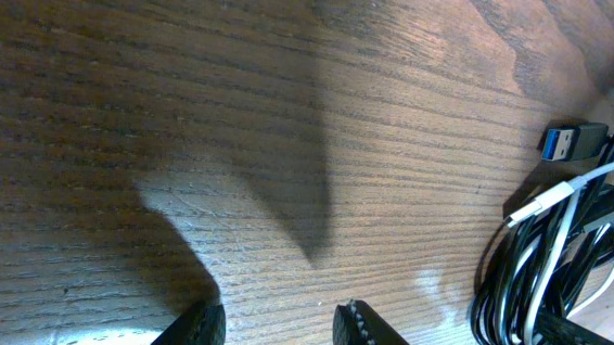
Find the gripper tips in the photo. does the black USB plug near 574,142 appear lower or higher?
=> In the photo, the black USB plug near 574,142 appears higher than the gripper tips.
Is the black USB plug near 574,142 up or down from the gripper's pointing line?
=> Go up.
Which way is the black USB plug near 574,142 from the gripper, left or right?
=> For the black USB plug near 574,142, it's right.
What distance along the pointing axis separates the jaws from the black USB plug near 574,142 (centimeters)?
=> I'd say 6.9 cm.
